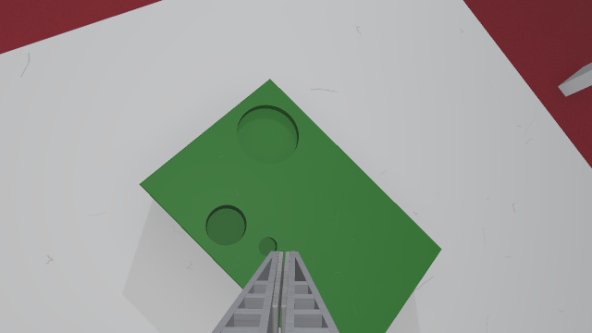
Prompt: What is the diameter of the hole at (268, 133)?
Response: Approximately 1.4 inches

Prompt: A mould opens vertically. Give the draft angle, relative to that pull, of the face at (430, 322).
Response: Approximately 90 deg

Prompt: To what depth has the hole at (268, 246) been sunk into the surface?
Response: Approximately 0.2 inches

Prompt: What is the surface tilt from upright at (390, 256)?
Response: Approximately 90 deg

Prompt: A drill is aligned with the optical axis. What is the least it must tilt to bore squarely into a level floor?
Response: Approximately 20 deg

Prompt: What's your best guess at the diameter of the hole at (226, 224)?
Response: Approximately 0.8 inches

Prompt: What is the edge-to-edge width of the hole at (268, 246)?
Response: Approximately 0.4 inches

